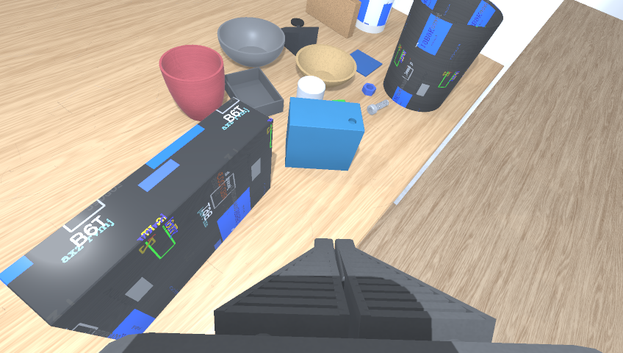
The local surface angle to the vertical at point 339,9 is 0°.
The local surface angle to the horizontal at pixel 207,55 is 89°.
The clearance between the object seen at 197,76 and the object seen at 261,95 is 0.5 in.
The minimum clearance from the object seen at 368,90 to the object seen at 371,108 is 0.9 in.
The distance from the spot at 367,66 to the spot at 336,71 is 2.8 in.
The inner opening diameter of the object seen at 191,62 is 2.6 in.
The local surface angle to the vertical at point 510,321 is 90°.
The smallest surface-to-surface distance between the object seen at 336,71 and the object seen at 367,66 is 1.2 in.
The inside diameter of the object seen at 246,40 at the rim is 3.9 in.
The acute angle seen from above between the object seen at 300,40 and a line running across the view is 50°.
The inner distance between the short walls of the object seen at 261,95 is 3.0 in.
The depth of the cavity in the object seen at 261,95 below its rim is 0.8 in.
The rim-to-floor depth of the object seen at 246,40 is 1.5 in.
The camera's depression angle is 55°.
